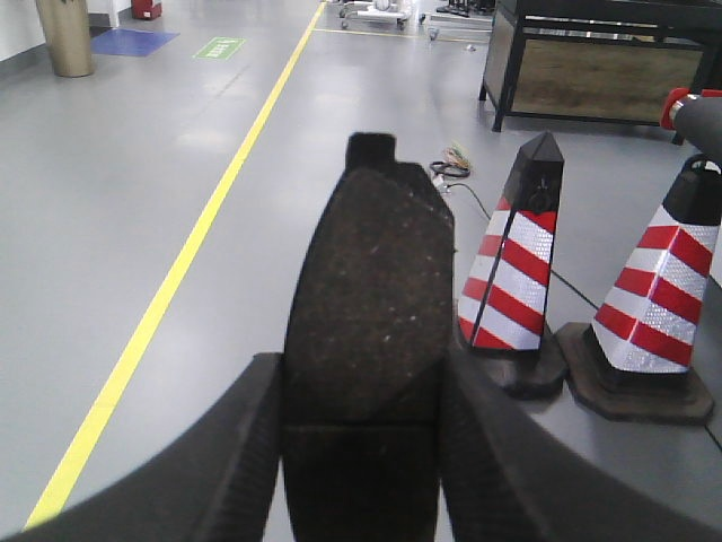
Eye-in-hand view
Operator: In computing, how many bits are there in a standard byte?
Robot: A standard byte has eight bits.
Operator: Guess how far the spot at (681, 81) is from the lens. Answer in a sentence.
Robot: The image puts the spot at (681, 81) at a depth of 3.08 m.
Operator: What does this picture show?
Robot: A dark object is held up in front of the camera by a black gripper, with striped safety cones and a yellow line on a grey floor behind it.
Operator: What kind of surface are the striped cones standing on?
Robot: A smooth grey floor
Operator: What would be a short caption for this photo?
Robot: Gripper holding a dark object indoors
